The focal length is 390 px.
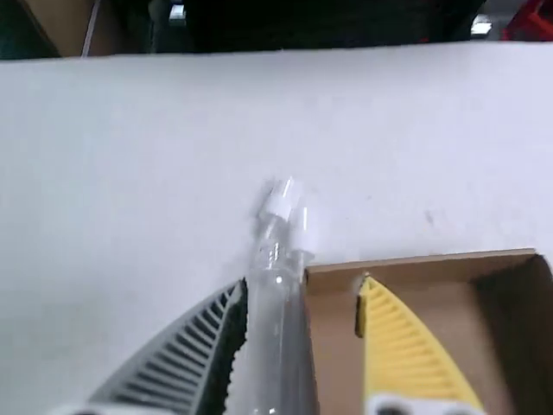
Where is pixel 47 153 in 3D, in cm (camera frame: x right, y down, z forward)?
(-20.6, -5.0, 35.1)

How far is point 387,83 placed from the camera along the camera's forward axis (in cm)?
40.2

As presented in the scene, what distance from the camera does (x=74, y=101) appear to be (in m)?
0.382

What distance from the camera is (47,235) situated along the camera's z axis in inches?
12.29

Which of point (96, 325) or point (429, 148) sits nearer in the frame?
point (96, 325)

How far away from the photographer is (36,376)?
263 millimetres

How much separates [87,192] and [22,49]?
748 mm

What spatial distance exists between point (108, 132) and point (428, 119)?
0.304 metres

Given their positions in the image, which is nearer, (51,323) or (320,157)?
(51,323)

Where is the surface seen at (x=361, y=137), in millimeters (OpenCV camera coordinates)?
(79, -67, 367)

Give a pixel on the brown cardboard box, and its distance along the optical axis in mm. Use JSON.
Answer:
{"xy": [432, 258], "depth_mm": 256}

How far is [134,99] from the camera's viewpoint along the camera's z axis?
0.385 meters

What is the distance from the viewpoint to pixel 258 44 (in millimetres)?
568

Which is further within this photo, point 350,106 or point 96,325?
point 350,106

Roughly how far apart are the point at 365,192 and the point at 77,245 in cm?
23.9

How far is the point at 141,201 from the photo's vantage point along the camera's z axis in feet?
1.079

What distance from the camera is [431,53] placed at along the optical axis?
425 mm

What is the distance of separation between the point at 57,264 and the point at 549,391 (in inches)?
14.34
